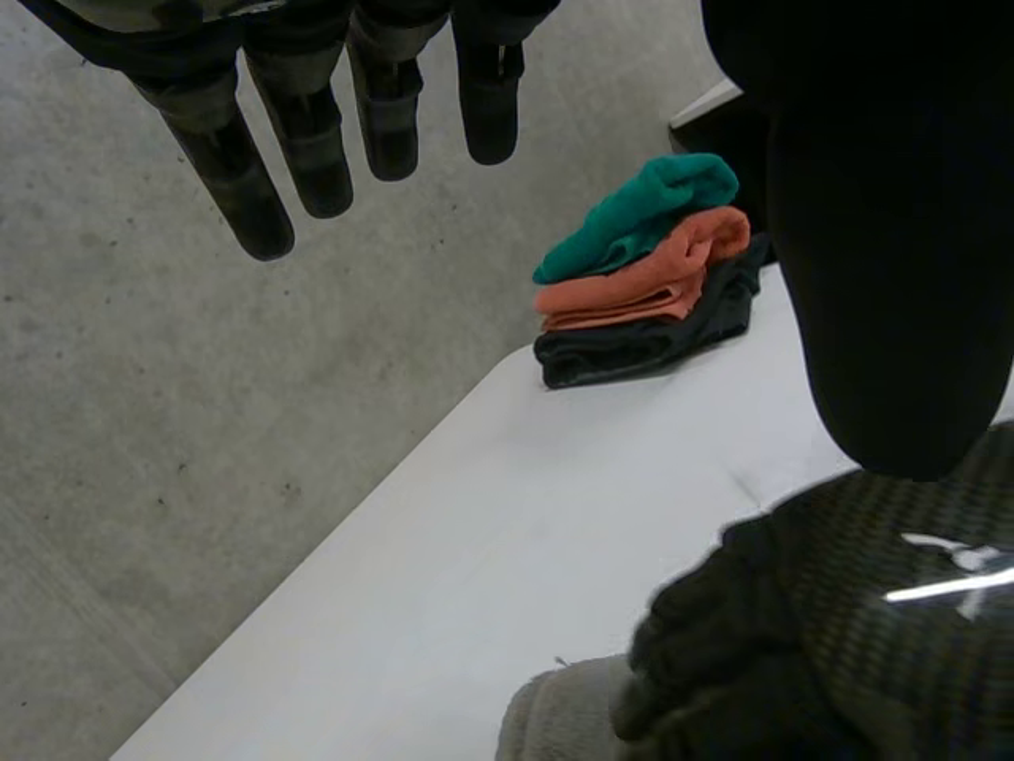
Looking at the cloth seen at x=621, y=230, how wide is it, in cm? Approx. 7.0 cm.
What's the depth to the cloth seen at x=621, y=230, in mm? Approx. 657 mm.
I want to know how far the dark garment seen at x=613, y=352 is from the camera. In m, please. Approx. 0.659 m.
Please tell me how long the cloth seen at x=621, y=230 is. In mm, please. Approx. 240 mm.
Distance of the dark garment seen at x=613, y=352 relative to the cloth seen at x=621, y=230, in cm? Approx. 12.9 cm.
